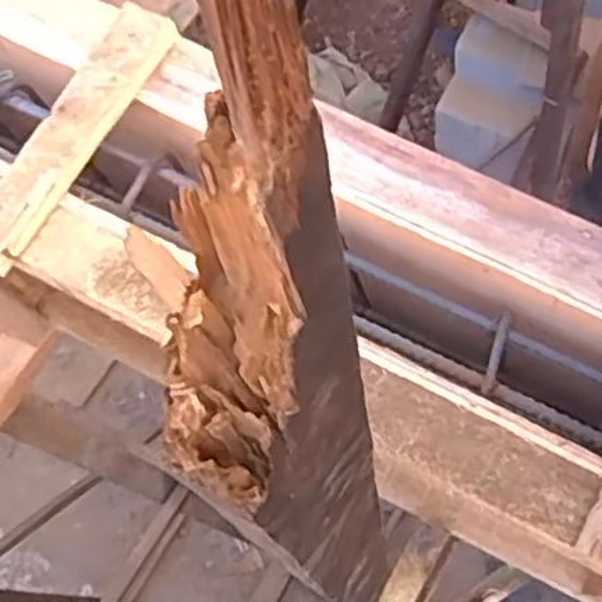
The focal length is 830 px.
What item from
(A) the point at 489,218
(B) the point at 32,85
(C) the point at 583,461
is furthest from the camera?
(B) the point at 32,85

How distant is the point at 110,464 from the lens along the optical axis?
175.1 centimetres

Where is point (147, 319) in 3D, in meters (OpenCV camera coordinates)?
(-0.113, 0.015, 0.648)

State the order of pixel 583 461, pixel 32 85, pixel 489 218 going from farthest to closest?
pixel 32 85 > pixel 489 218 > pixel 583 461

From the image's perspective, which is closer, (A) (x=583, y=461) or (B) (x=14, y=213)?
(A) (x=583, y=461)

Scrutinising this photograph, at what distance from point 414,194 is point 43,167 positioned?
286 millimetres

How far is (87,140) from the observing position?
0.69 m

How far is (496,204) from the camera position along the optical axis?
635 millimetres

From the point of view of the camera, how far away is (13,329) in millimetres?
1027

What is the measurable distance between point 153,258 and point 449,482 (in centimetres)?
40.6

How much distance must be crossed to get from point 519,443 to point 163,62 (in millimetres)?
421

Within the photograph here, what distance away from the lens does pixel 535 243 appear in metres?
0.62

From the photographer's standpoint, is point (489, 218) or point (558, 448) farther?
point (489, 218)

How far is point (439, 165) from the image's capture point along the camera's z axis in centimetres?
65.2

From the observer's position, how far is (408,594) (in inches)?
33.84

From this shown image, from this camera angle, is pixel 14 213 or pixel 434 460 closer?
pixel 434 460

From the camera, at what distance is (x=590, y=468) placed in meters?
0.56

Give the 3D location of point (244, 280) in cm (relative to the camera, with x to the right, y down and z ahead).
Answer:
(-1.4, -0.5, 21.4)

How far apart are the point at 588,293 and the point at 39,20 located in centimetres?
50.8

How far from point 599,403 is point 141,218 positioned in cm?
44.5

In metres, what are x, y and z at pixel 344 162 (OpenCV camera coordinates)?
(0.037, -0.110, 0.666)

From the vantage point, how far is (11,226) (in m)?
0.66

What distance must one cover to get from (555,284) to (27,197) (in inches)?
15.99
